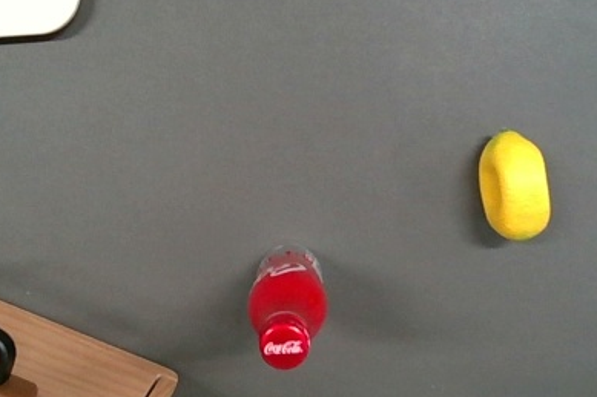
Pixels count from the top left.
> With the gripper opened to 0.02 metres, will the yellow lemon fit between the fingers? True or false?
false
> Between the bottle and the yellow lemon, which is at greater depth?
the yellow lemon
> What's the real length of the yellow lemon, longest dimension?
0.085 metres
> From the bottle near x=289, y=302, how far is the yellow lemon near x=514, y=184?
0.203 metres
